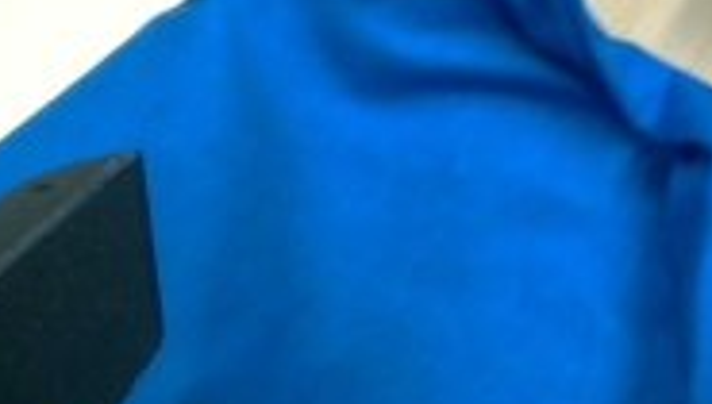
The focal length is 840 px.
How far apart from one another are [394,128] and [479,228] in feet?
0.076

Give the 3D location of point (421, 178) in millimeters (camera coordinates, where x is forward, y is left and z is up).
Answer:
(147, -12, 4)

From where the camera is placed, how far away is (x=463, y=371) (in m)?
0.135

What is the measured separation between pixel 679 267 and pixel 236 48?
85 mm

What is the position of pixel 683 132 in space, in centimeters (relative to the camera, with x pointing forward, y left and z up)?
(14.7, -6.0, 1.2)

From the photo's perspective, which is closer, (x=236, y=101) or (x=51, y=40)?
(x=236, y=101)

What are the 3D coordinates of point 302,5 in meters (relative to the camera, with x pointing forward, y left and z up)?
(0.147, 0.009, 0.034)

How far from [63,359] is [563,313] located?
0.288 ft

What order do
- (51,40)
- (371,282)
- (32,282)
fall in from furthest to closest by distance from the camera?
(51,40), (371,282), (32,282)

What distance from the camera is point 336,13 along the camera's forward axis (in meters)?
0.146

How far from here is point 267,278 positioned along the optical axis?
0.135 metres

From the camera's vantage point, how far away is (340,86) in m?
0.149

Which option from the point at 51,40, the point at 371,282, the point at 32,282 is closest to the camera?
the point at 32,282

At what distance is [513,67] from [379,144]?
2.9 cm

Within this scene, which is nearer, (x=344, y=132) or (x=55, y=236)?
(x=55, y=236)

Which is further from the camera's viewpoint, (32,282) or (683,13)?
(683,13)

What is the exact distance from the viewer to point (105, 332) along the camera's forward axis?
3.24 inches

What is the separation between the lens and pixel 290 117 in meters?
0.145

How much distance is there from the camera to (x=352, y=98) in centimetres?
14.9

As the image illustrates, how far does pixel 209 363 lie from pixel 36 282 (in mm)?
61

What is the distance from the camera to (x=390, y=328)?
13.6 cm

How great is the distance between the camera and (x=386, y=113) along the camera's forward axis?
0.149 metres
